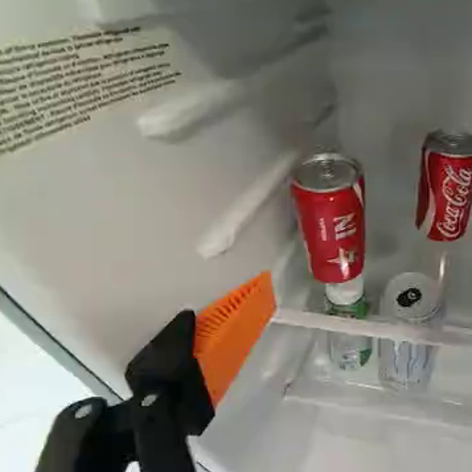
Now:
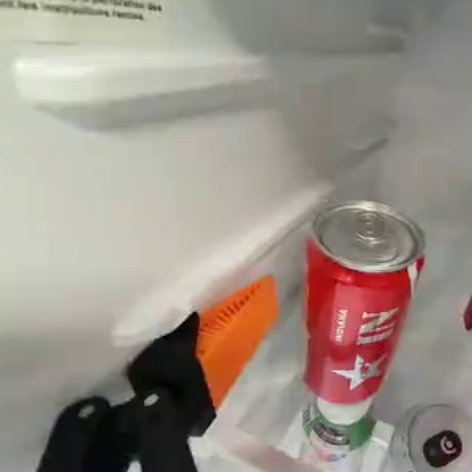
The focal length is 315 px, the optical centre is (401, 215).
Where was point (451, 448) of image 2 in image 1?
[414, 296]
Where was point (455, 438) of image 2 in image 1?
[417, 291]
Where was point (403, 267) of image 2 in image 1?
[350, 185]
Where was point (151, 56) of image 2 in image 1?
[183, 99]
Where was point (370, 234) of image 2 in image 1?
[328, 172]
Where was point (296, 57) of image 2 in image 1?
[251, 69]
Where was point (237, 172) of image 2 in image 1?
[236, 152]
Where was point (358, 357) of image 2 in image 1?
[340, 248]
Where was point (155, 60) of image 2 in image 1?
[186, 100]
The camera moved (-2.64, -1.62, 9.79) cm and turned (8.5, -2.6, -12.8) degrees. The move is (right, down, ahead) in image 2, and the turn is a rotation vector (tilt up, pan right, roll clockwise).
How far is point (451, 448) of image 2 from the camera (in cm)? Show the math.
Same point in image 1: (414, 296)
Lens distortion: small
Corrected for the turn = (414, 296) rotated by (-8.5, 2.6, 12.8) degrees = (405, 351)
Parallax in y = 351 - 448 = -97 px
Pixels from centre = 351 - 215 = 136 px
Depth = (focal length · move down - pixels from centre · move ahead) / parallax = (315 · (-1.62) - 136 · 9.79) / (-97) = (-510.3 - 1331.44) / (-97) = -1841.74 / (-97) = 19.0 cm
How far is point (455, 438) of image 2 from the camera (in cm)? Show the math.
Same point in image 1: (417, 291)
Lens distortion: small
Corrected for the turn = (417, 291) rotated by (-8.5, 2.6, 12.8) degrees = (409, 346)
Parallax in y = 346 - 438 = -92 px
Pixels from centre = 346 - 215 = 131 px
Depth = (focal length · move down - pixels from centre · move ahead) / parallax = (315 · (-1.62) - 131 · 9.79) / (-92) = (-510.3 - 1282.49) / (-92) = -1792.79 / (-92) = 19.5 cm
